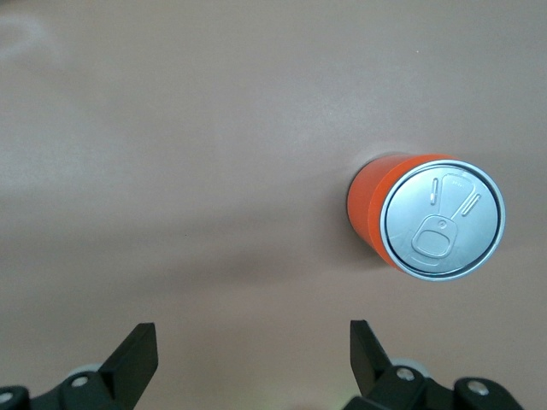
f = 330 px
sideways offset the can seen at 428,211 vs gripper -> 21.7 cm right
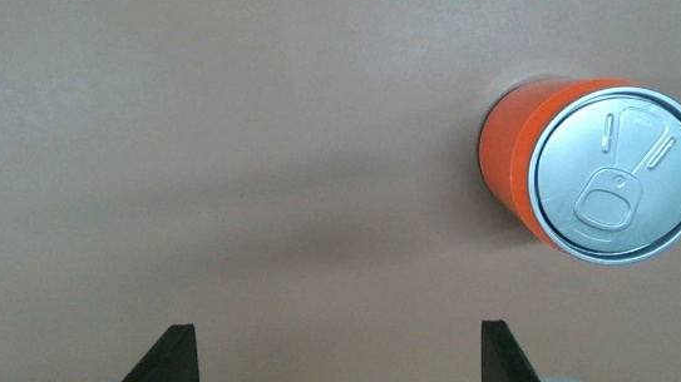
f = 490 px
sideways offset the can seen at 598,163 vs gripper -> 22.0 cm right
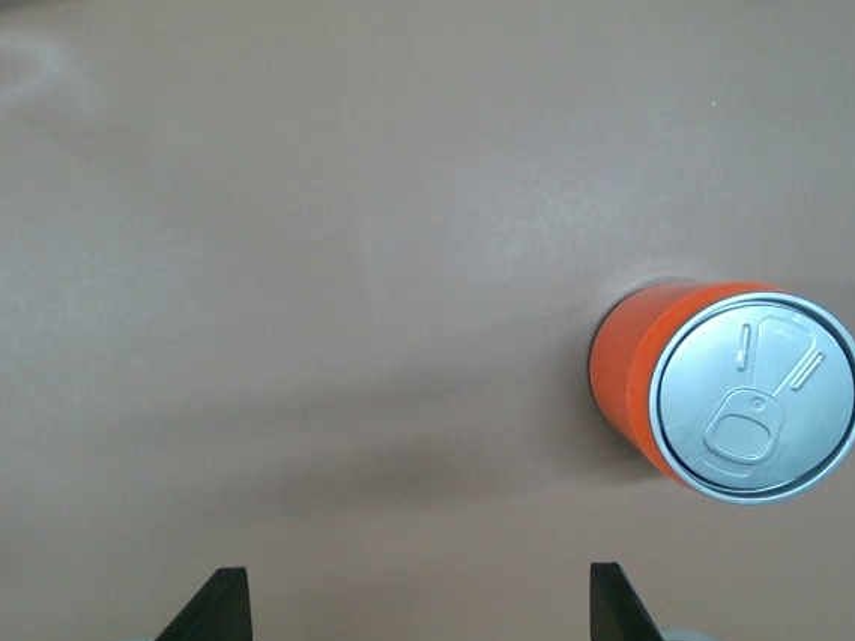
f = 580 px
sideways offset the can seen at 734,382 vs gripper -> 22.4 cm right
